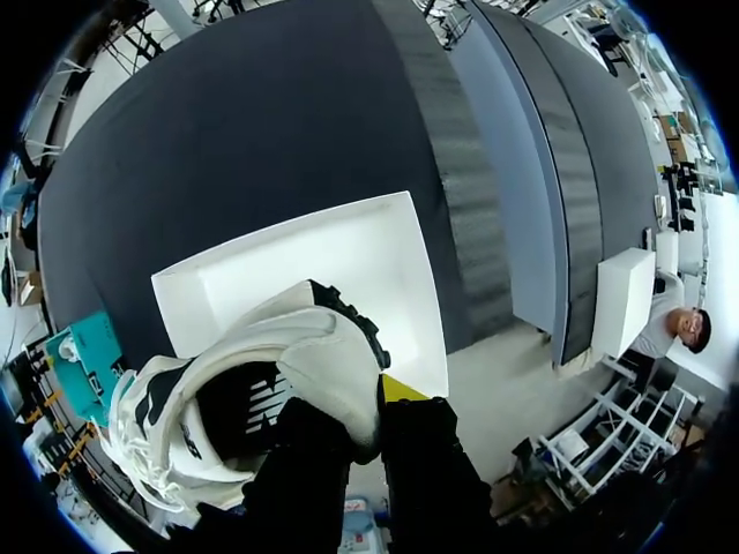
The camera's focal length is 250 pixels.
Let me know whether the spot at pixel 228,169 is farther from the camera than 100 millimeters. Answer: yes
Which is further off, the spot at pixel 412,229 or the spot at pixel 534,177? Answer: Farther: the spot at pixel 534,177
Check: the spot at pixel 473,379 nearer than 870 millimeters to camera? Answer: no
